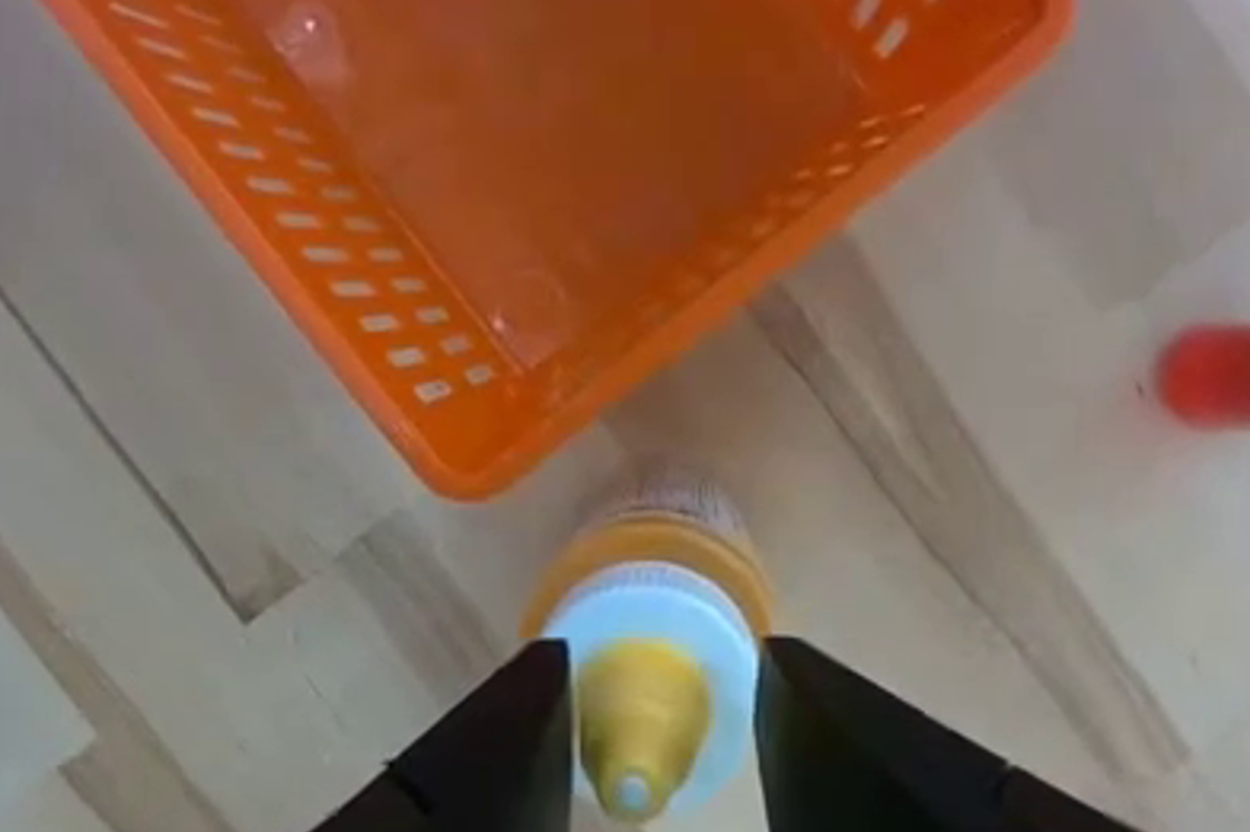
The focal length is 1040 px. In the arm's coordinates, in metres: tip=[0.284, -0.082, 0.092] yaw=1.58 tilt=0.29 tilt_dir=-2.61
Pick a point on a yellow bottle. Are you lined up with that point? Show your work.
Yellow bottle: pixel (652, 591)
Spot straight below the gripper: (691, 697)
Offset right in the picture ≈ -0.004 m
Offset up in the picture ≈ 0.012 m
Picture right, in the arm's axes = (cos(yaw), sin(yaw)) = (cos(1.58), sin(1.58)) = (-0.009, 1.000)
Picture up, in the arm's axes = (-sin(yaw), cos(yaw)) = (-1.000, -0.009)
Move = offset right × picture right + offset up × picture up = -0.004 × (-0.009, 1.000) + 0.012 × (-1.000, -0.009) = (-0.012, -0.004) m
Target = tip + move = (0.284, -0.082) + (-0.012, -0.004) = (0.272, -0.086) m
Length of the move = √((-0.012)² + (-0.004)²) = 0.013 m
Lined up (within 0.02 m)? 0.013 < 0.02, so yes
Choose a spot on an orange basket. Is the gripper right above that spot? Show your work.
Orange basket: pixel (518, 145)
Spot straight below the gripper: (691, 697)
Offset right in the picture ≈ -0.039 m
Offset up in the picture ≈ 0.081 m
Picture right, in the arm's axes = (cos(yaw), sin(yaw)) = (cos(1.58), sin(1.58)) = (-0.009, 1.000)
Picture up, in the arm's axes = (-sin(yaw), cos(yaw)) = (-1.000, -0.009)
Move = offset right × picture right + offset up × picture up = -0.039 × (-0.009, 1.000) + 0.081 × (-1.000, -0.009) = (-0.081, -0.040) m
Target = tip + move = (0.284, -0.082) + (-0.081, -0.040) = (0.203, -0.122) m
Length of the move = √((-0.081)² + (-0.040)²) = 0.090 m
Lined up (within 0.02 m)? 0.090 ≥ 0.02, so no
